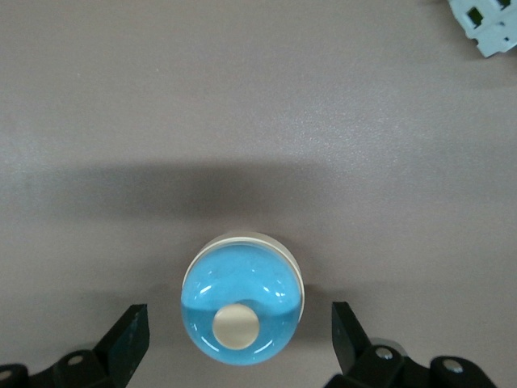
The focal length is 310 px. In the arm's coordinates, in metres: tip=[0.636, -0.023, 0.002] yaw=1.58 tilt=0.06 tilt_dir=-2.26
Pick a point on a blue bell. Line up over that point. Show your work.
Blue bell: pixel (241, 301)
Going straight down, the gripper lands at: (239, 309)
Offset right in the image ≈ 0.004 m
Offset up in the image ≈ 0.017 m
Image right, in the arm's axes = (cos(yaw), sin(yaw)) = (cos(1.58), sin(1.58)) = (-0.009, 1.000)
Image up, in the arm's axes = (-sin(yaw), cos(yaw)) = (-1.000, -0.009)
Move = offset right × image right + offset up × image up = 0.004 × (-0.009, 1.000) + 0.017 × (-1.000, -0.009) = (-0.017, 0.004) m
Goal = tip + move = (0.636, -0.023) + (-0.017, 0.004) = (0.619, -0.019) m
Length of the move = √((-0.017)² + 0.004²) = 0.017 m
Already lined up (within 0.02 m)? 0.017 < 0.02, so yes
